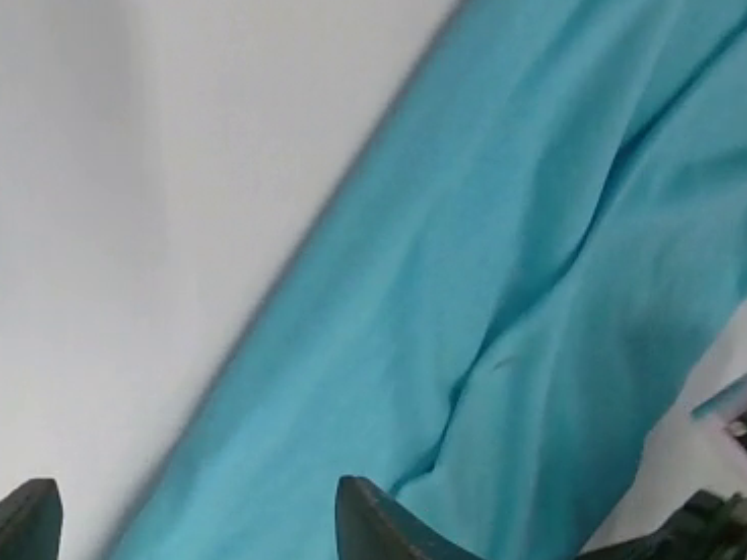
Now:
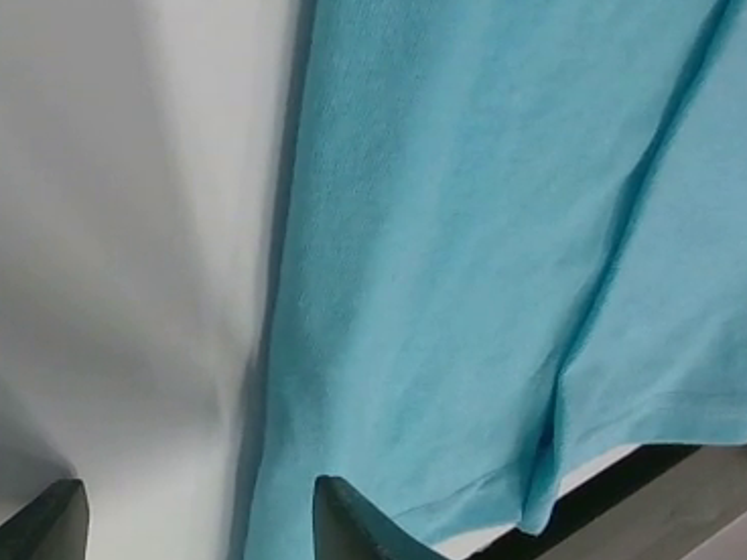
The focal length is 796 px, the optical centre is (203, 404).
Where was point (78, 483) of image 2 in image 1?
on the gripper
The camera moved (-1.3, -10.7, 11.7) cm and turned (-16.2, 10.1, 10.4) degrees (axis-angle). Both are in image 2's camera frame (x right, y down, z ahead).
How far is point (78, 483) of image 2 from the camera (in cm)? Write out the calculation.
Same point in image 1: it moves with the camera, so can't triangulate
Depth: about 14.5 cm
